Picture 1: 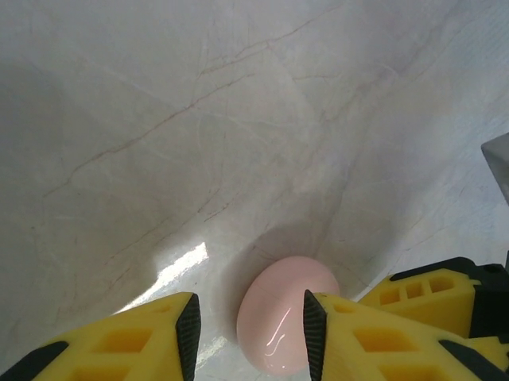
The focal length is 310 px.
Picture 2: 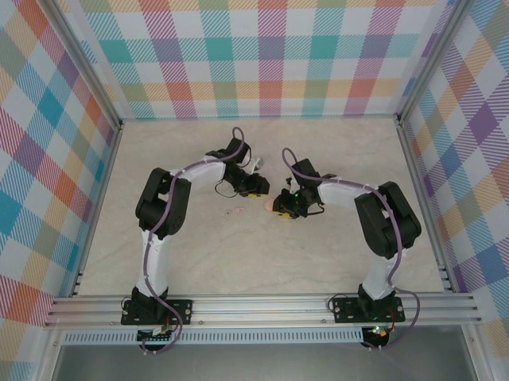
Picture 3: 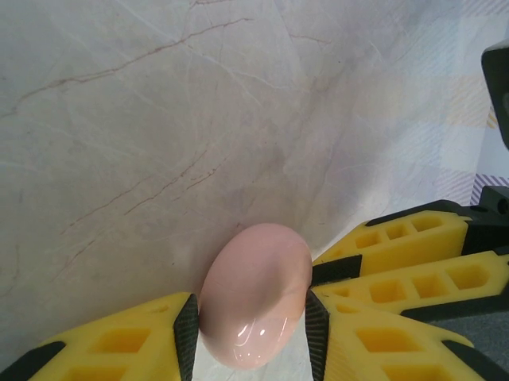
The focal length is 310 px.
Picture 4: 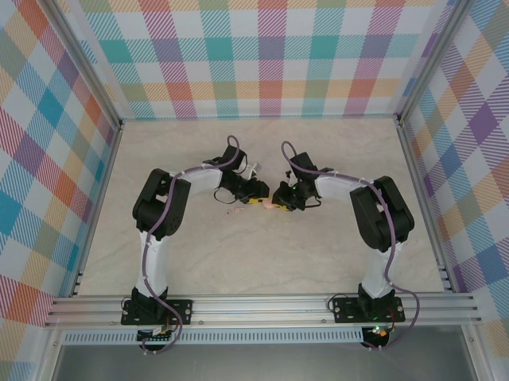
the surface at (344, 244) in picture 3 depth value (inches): 5.2
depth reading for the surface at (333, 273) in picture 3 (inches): 4.9
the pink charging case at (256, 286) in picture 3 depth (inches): 3.8
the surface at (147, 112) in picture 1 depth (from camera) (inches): 3.5
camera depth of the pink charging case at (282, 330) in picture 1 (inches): 4.6
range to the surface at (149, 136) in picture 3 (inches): 3.1
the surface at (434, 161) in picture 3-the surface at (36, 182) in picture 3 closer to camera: surface at (36, 182) in picture 3
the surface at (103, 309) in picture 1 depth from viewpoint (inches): 3.6
